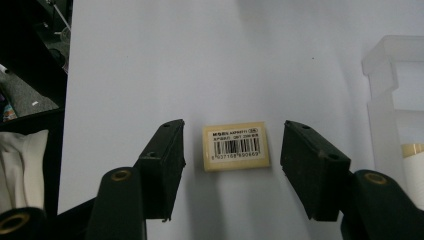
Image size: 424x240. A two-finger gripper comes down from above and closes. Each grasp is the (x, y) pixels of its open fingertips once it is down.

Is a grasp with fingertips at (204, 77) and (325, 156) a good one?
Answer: No

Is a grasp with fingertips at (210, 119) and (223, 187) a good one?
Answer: Yes

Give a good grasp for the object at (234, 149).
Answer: [[231, 109], [238, 192]]

